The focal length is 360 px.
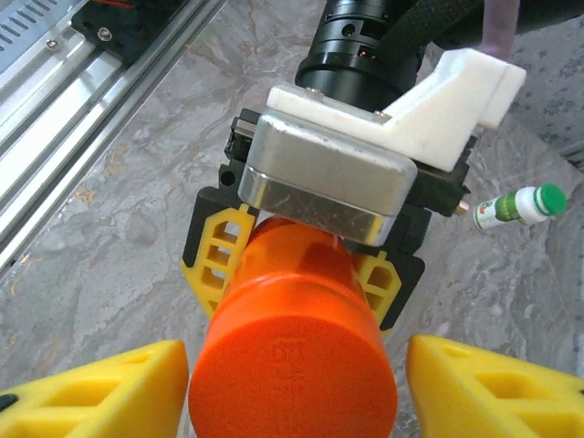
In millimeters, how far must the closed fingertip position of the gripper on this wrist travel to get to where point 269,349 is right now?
23

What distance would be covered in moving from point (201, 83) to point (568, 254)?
651 millimetres

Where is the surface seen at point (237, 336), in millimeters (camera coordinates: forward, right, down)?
(72, -11, 24)

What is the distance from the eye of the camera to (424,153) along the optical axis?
0.297 feet

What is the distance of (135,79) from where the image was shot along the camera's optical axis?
15.19 inches

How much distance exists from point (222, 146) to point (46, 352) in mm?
255

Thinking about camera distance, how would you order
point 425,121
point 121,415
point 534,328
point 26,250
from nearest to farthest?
1. point 121,415
2. point 425,121
3. point 26,250
4. point 534,328

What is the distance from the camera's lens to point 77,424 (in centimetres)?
5.7

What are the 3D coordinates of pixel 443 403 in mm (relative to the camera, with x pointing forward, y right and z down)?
(73, 31, 38)

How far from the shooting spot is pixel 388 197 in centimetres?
8.7

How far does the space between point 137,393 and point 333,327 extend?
0.04 metres

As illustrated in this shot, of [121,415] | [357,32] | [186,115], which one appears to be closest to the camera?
[121,415]

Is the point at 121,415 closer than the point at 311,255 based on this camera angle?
Yes

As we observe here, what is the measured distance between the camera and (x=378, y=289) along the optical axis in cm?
15.9

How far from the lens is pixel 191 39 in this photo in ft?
1.39

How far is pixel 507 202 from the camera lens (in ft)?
1.59

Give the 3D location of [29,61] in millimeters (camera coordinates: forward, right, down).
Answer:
(346, -258, -155)

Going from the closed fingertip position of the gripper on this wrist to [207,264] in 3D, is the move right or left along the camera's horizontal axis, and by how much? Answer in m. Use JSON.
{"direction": "left", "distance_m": 0.039}

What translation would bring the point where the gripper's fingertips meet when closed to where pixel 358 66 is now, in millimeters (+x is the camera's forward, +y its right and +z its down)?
(54, 26, -99)

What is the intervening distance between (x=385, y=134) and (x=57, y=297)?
0.33 meters

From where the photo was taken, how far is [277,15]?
0.49 metres

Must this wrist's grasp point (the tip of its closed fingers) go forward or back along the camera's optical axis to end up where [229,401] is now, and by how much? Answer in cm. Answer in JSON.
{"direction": "back", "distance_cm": 1.8}

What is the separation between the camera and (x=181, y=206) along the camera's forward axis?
0.37 m

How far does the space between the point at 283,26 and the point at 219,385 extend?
510 mm

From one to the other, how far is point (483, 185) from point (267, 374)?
588mm

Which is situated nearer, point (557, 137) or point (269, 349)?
point (269, 349)

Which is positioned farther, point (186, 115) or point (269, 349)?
point (186, 115)
